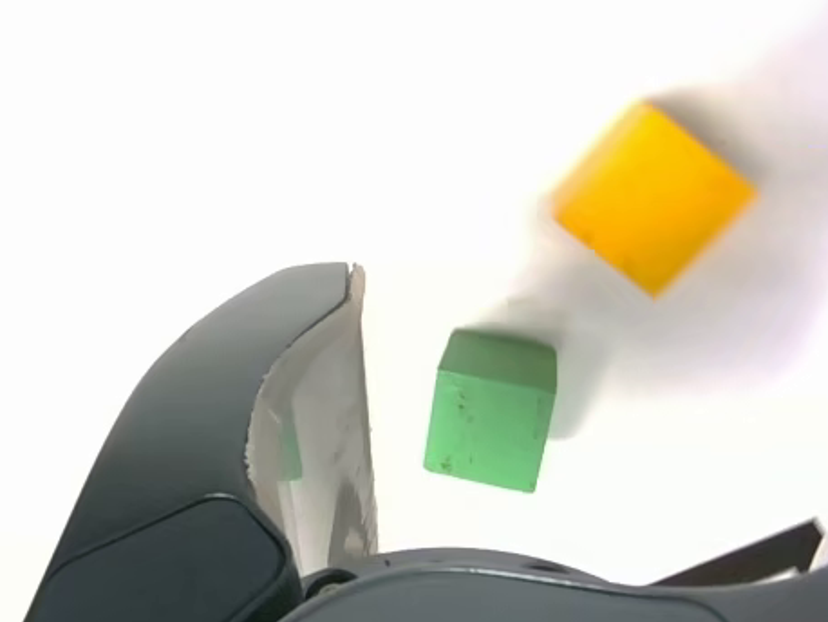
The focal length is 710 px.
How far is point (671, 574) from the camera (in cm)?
28.2
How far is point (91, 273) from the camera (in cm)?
30.1
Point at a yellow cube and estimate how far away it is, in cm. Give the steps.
Pixel: (649, 197)
Endpoints: (602, 259), (698, 139)
Size in pixels = √((698 - 602)² + (259 - 139)²) = 154 px
Actual size ≈ 4.2 cm
Depth = focal length · actual size / size in pixels = 710 · 4.2 / 154 = 19.4 cm
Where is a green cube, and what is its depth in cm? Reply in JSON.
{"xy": [489, 409], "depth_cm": 23.9}
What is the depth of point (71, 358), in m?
0.319
